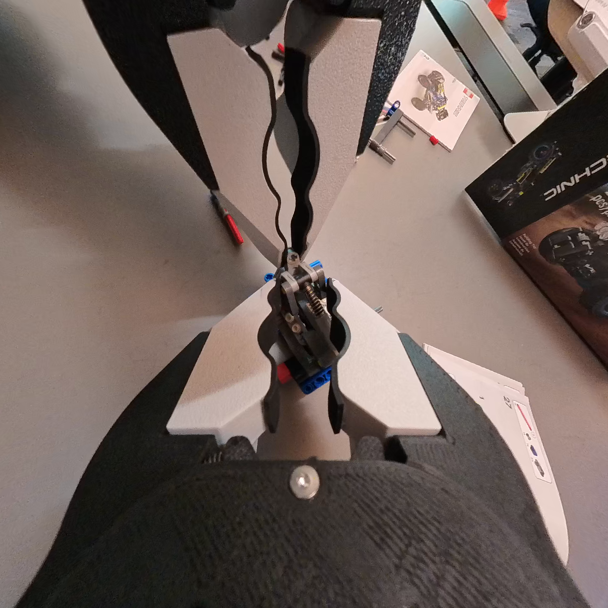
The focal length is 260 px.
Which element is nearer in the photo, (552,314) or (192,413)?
(192,413)

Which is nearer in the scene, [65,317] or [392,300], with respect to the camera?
[65,317]

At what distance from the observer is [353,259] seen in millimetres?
217

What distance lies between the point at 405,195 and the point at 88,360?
28.9 cm

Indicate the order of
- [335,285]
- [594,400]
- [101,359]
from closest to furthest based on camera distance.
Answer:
[335,285] < [101,359] < [594,400]

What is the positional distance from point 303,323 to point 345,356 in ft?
0.237

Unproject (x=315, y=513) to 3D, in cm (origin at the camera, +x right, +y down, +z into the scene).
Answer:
(0.2, 3.7, 4.5)

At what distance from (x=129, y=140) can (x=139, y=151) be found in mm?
11

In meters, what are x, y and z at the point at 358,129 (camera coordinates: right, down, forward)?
(0.021, -0.068, 0.099)

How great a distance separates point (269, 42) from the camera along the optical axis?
0.267 m

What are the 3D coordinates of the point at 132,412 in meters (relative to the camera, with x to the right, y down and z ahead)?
(-0.044, 0.028, 0.066)

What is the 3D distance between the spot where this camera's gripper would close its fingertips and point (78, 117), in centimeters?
20.5

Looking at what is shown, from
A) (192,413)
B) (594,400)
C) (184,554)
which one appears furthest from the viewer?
(594,400)

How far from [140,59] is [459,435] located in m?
0.121

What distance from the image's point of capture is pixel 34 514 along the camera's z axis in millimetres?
120

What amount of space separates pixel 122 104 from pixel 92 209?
0.095 meters

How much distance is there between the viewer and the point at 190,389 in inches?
2.83

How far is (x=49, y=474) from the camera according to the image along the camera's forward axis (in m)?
0.126

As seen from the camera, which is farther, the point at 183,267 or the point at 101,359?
the point at 183,267

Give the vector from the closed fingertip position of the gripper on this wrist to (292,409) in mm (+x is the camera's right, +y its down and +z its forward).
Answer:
(-8, 83, 15)

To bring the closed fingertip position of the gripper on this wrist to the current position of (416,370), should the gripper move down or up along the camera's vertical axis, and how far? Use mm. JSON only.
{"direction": "down", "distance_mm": 35}

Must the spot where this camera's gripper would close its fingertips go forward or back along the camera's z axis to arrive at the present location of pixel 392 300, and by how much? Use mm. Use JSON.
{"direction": "forward", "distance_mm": 63}

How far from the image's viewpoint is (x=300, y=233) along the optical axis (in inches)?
5.12

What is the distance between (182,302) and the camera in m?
0.168

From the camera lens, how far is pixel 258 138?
8.7 centimetres

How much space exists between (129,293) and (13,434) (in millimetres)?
86

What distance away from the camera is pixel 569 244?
230 mm
